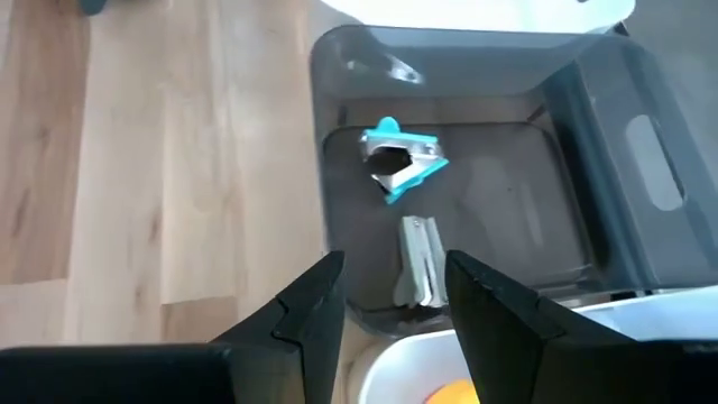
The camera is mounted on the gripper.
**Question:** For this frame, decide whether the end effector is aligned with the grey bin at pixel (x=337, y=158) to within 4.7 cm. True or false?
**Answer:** true

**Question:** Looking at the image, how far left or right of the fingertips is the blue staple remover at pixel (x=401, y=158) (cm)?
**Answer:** 1.1 cm right

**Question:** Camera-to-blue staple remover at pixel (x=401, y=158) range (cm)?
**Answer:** 22.0 cm

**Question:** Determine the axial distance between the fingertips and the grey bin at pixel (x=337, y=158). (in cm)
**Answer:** 13.1 cm

